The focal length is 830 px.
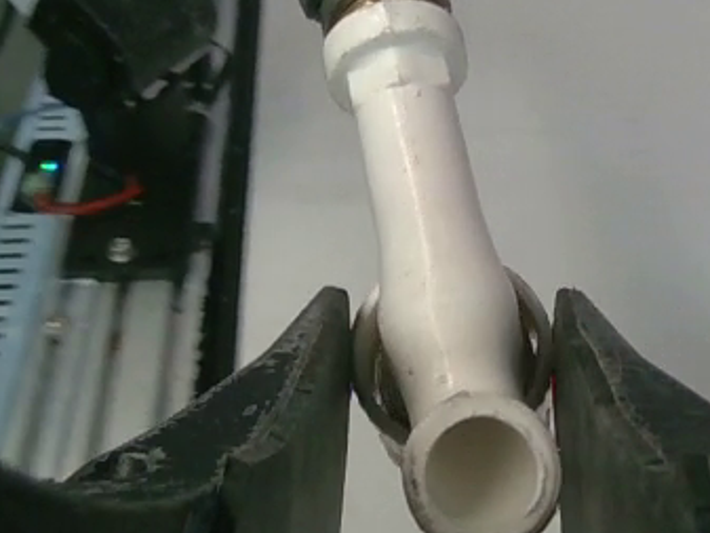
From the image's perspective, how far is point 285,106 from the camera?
1.902ft

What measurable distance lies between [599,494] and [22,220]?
481mm

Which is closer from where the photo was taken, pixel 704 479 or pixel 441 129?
pixel 704 479

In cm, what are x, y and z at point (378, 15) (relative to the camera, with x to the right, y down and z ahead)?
(0.4, -4.5, 14.7)

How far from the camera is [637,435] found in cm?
8.2

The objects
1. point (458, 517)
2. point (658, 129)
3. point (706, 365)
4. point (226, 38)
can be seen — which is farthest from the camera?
point (226, 38)

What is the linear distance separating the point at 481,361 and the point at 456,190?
3.0 centimetres

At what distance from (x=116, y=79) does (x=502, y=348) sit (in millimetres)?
366

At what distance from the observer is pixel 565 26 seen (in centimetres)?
63.9

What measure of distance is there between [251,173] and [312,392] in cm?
45.1

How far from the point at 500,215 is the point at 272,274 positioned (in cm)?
14.6

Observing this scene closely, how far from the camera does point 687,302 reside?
47.3 centimetres

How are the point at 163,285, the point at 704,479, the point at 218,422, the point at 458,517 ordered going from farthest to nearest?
the point at 163,285
the point at 458,517
the point at 218,422
the point at 704,479

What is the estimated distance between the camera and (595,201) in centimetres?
52.3

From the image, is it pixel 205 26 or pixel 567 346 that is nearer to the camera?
pixel 567 346

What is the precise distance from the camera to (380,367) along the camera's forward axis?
0.471ft

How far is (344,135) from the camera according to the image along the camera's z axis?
0.56 meters

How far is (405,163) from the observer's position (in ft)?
0.45

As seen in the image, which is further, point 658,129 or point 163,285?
point 658,129

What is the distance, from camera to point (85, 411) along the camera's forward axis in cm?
44.0

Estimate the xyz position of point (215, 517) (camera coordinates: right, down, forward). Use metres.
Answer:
(-0.010, 0.018, 0.061)

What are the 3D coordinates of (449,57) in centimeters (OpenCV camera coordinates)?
(1.8, -3.9, 15.0)

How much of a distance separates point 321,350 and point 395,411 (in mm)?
25
